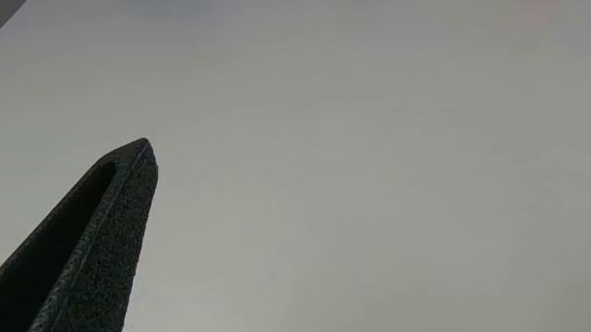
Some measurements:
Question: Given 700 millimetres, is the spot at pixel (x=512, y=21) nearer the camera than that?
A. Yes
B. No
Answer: A

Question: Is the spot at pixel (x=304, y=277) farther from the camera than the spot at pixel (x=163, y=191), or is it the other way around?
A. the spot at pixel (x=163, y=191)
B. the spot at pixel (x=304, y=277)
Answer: A

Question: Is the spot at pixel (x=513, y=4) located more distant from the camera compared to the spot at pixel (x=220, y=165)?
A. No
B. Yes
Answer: B

